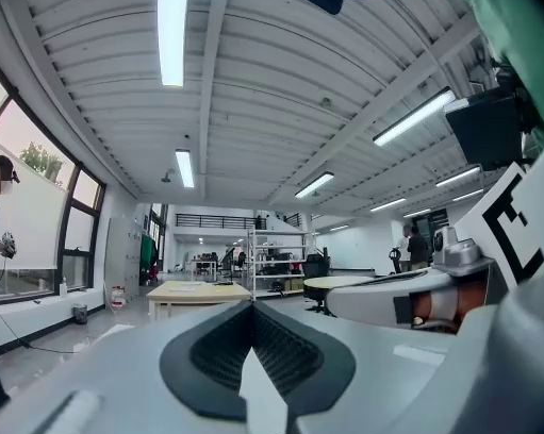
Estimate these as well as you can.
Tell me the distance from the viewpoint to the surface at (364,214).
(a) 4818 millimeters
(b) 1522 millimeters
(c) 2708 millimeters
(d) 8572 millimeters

a

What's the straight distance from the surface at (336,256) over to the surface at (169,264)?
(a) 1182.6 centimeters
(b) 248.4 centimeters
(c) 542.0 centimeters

c

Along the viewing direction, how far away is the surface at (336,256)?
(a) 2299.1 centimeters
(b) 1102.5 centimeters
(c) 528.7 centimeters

c

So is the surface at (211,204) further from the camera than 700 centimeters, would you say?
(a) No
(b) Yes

a

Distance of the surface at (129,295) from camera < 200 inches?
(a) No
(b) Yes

b

